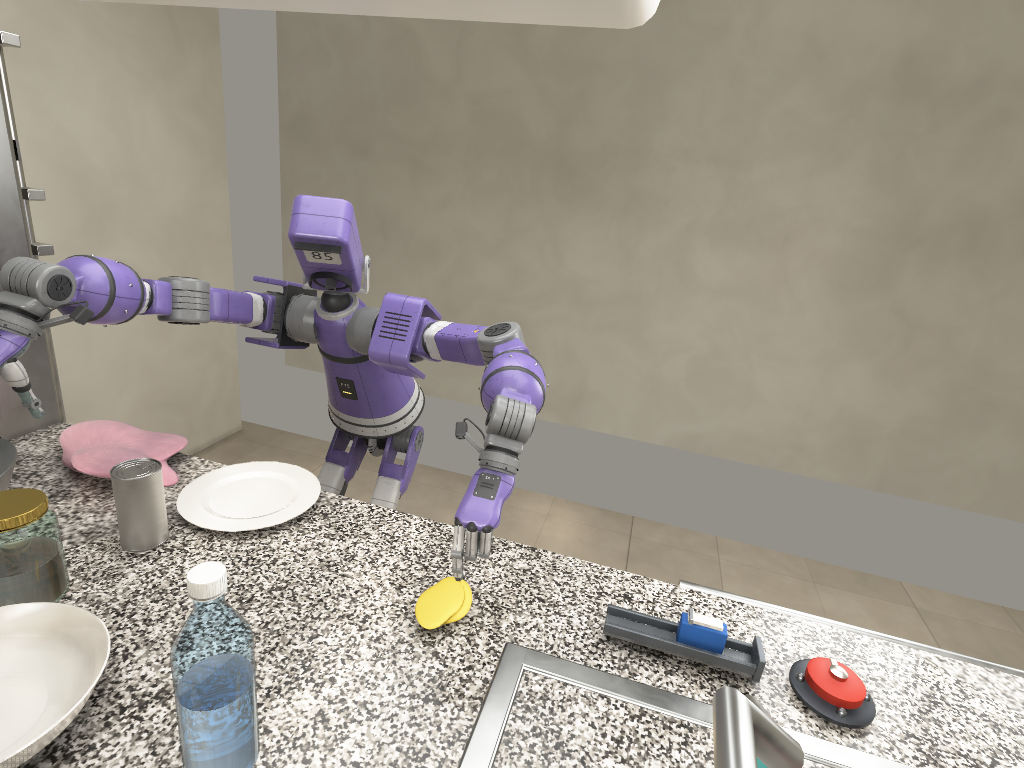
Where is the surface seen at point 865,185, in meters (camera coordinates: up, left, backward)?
(1.089, -1.939, -3.040)

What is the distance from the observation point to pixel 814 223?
3159mm

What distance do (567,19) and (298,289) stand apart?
136.5 centimetres

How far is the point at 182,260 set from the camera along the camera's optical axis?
8.792 feet

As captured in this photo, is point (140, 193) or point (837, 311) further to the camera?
point (837, 311)

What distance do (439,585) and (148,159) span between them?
2.47 m

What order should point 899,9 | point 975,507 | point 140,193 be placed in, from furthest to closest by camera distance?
point 975,507 → point 899,9 → point 140,193

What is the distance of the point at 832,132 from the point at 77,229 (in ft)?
11.90

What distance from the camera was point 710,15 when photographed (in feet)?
9.85

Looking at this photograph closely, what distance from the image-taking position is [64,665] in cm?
70.0

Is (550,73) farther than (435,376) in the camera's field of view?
No

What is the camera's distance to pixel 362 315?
1.33 m

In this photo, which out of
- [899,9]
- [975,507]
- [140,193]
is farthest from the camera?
[975,507]

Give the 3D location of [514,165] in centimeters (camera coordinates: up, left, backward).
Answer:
(138.5, -1.6, -351.1)

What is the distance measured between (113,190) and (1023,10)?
4236 mm

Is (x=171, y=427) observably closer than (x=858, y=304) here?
Yes

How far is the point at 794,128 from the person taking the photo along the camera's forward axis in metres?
3.05

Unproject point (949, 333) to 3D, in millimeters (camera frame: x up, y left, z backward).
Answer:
(286, -2479, -3139)

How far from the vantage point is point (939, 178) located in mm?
2942

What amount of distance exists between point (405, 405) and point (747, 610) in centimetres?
99.9

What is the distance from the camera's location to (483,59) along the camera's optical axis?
3.38 meters

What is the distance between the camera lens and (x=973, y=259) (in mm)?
3006

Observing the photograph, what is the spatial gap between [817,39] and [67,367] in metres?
3.88
